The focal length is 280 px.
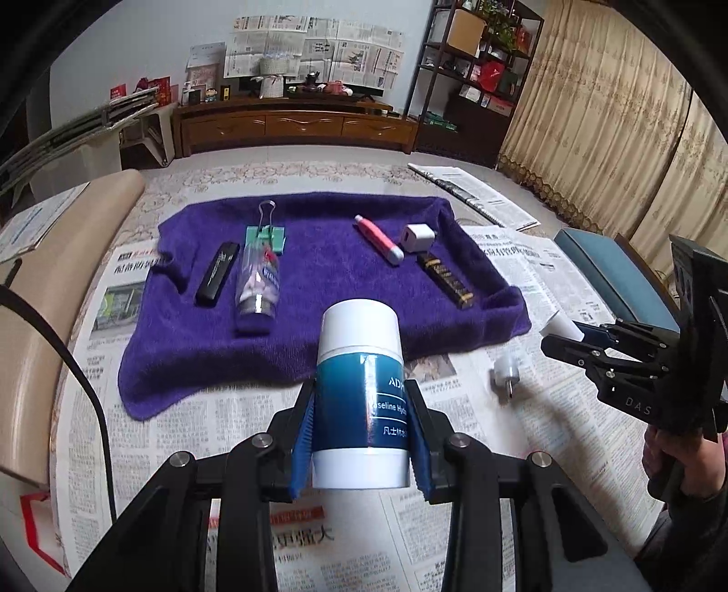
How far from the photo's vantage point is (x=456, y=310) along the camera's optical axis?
0.267 meters

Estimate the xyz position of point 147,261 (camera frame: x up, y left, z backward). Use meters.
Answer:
(0.062, 0.238, -0.244)

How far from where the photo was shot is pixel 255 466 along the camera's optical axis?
6.4cm

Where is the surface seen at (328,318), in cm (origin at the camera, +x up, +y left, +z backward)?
(-0.1, 1.2, -11.0)

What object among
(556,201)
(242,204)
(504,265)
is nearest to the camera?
(242,204)

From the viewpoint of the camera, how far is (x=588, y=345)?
154 mm

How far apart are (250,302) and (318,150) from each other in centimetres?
188.0

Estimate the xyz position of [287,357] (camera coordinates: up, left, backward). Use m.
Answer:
(-0.026, 0.046, -0.175)

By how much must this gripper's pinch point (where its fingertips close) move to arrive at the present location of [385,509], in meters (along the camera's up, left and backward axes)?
(-0.088, -0.017, -0.016)

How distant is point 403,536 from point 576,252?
957mm

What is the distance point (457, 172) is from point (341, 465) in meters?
0.711

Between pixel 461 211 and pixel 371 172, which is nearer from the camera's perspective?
pixel 461 211

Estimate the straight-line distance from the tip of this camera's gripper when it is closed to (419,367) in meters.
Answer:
0.104

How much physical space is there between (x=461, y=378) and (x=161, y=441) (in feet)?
0.780

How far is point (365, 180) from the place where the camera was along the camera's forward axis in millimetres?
450

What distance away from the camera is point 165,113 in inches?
43.78

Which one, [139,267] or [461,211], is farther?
[461,211]

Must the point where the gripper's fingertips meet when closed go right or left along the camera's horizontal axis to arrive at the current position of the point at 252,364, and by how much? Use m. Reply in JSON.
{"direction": "left", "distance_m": 0.069}

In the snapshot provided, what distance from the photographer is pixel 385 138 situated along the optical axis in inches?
72.24

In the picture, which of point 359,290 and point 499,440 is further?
point 359,290

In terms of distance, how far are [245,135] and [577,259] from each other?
201.0 centimetres

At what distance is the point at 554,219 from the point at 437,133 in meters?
1.234

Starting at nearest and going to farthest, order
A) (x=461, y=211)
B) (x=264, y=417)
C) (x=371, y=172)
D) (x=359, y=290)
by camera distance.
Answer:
(x=264, y=417) < (x=359, y=290) < (x=461, y=211) < (x=371, y=172)

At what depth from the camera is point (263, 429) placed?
0.167 m

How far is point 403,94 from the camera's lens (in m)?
1.860

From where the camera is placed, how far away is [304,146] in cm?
170.9

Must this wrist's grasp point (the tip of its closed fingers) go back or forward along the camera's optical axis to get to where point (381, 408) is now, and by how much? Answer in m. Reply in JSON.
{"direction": "back", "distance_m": 0.041}
